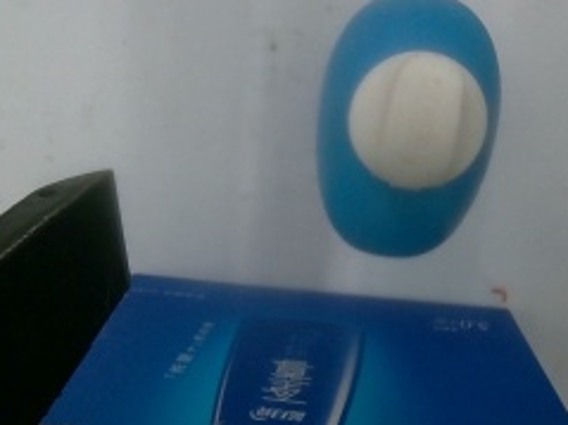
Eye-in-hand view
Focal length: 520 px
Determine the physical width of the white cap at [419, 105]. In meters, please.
The width of the white cap at [419, 105] is 0.032 meters.
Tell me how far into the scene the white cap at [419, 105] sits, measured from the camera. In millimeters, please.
The camera is separated from the white cap at [419, 105] by 112 millimeters.
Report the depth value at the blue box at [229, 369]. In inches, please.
From the lens, the blue box at [229, 369] is about 9.2 inches away.
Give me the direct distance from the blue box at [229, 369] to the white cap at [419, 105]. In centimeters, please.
The vector from the blue box at [229, 369] to the white cap at [419, 105] has a length of 17.3 centimeters.
